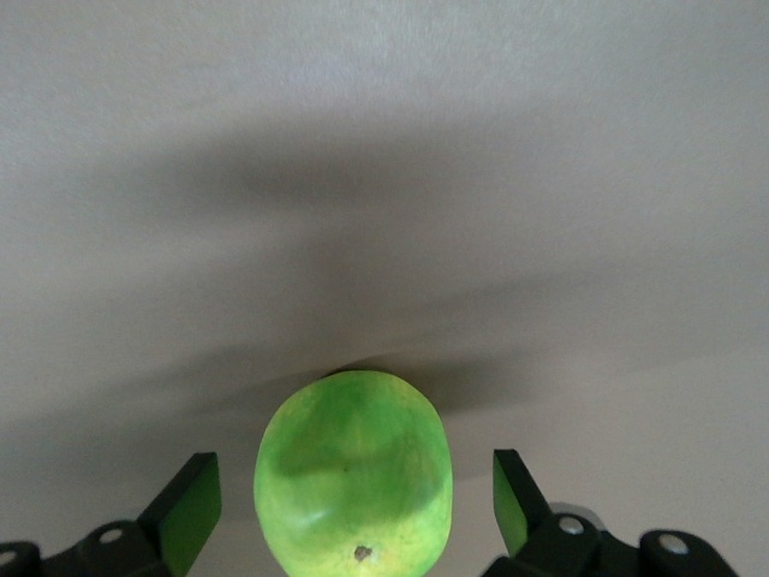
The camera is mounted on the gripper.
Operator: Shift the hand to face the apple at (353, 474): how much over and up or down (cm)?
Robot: 0.1 cm left and 0.2 cm down
